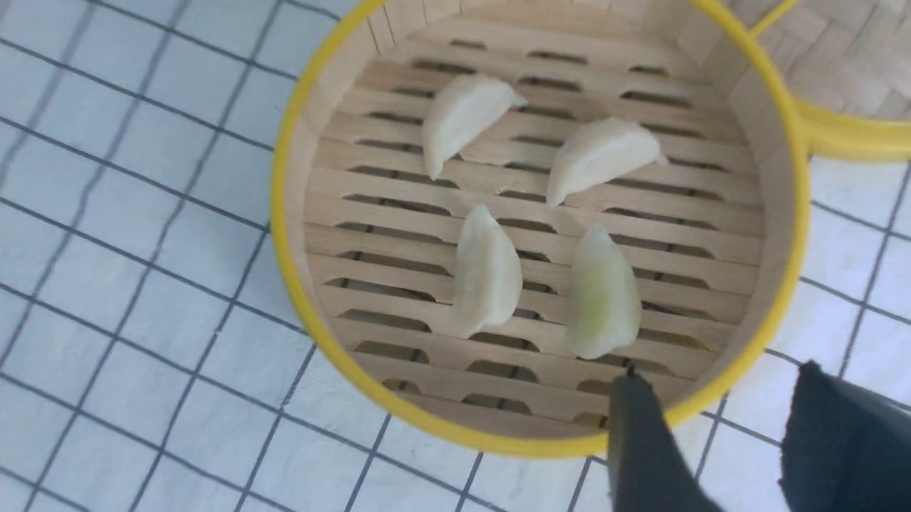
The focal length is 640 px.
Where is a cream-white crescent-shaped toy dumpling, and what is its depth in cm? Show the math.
Pixel: (475, 98)
Edge pixels: (423, 146), (502, 81)
Span in the image = √((502 - 423)² + (146 - 81)²) = 102 px
Actual span ≈ 4.8 cm
Depth = focal length × actual span / span in the image = 640 × 4.8 / 102 = 30.1 cm
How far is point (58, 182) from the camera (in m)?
0.349
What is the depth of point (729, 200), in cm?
29.0
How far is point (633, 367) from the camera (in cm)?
27.8
